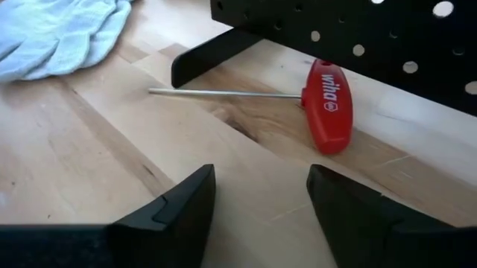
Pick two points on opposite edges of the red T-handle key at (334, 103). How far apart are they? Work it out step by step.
Real size: about 2.2 cm
Edges: (305, 112), (351, 99)
Size in the image = sqrt((351 - 305)^2 + (112 - 99)^2) = 48 px
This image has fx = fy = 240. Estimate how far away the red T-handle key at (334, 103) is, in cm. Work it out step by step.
Distance = focal length * real size / size in the image = 240 * 2.2 / 48 = 11.0 cm
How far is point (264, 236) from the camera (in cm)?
8.9
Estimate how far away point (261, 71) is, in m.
0.14
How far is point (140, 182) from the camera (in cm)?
10.1
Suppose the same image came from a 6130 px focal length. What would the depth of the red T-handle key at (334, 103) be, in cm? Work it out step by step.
Distance = focal length * real size / size in the image = 6130 * 2.2 / 48 = 281.0 cm
